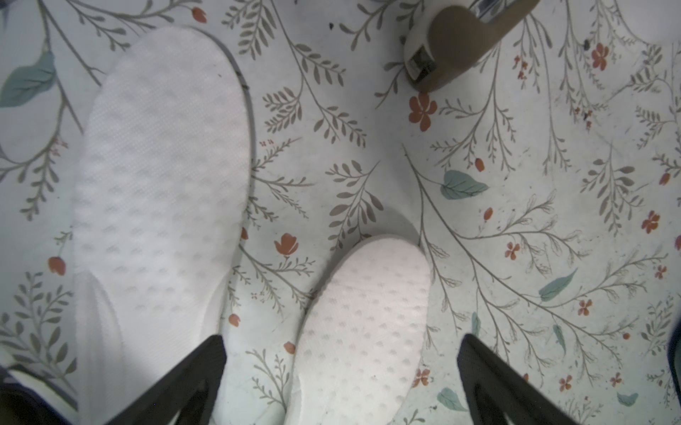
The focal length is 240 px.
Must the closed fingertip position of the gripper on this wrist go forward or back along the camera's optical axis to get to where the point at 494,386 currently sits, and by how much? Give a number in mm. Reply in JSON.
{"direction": "back", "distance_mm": 22}

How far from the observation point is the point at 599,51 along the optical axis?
149mm

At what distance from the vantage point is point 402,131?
0.439 ft

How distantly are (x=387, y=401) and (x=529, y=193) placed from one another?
158mm

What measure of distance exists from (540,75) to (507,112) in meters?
0.03

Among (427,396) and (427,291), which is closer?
(427,291)

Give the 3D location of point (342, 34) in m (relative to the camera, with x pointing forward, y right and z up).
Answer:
(0.120, 0.001, 0.084)

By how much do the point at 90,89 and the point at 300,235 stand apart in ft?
0.36

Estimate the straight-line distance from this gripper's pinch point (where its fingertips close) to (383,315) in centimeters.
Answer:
5.8

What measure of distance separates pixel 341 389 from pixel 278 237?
9.9 centimetres

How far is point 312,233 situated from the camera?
132 millimetres

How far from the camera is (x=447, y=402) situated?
17.2 cm

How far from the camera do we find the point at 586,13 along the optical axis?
14.3 centimetres

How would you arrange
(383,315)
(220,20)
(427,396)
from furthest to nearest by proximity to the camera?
(427,396) → (383,315) → (220,20)

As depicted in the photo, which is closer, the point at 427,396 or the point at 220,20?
the point at 220,20

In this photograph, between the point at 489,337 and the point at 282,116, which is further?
the point at 489,337

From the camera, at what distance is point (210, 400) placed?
85 millimetres

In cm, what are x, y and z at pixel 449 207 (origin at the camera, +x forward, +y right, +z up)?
(14.7, 6.8, 0.3)

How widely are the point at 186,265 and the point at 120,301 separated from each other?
3.4cm

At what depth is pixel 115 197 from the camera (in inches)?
4.36

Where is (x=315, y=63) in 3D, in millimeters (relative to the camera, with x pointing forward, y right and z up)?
(120, -12, 70)

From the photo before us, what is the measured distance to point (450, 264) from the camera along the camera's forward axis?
0.505 ft

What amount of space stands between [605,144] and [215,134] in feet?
0.80

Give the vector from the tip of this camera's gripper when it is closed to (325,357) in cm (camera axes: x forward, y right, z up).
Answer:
(4.8, -0.9, -3.2)

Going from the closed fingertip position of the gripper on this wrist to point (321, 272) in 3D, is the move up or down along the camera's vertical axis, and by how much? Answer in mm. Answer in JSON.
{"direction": "up", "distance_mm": 18}

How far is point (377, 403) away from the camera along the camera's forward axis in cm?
15.5

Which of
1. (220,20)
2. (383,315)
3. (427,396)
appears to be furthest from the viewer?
(427,396)
